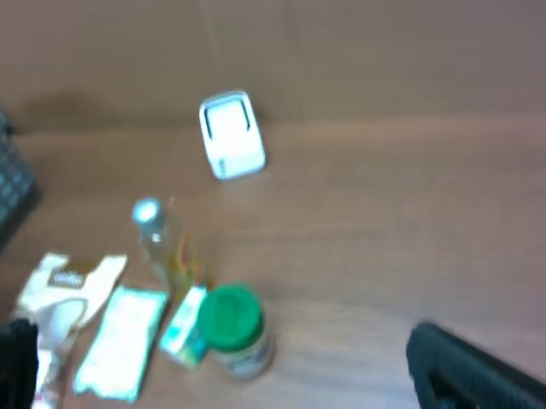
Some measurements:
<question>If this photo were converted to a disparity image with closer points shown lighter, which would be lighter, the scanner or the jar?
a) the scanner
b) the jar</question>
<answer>b</answer>
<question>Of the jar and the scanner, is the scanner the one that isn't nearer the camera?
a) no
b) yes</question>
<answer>b</answer>
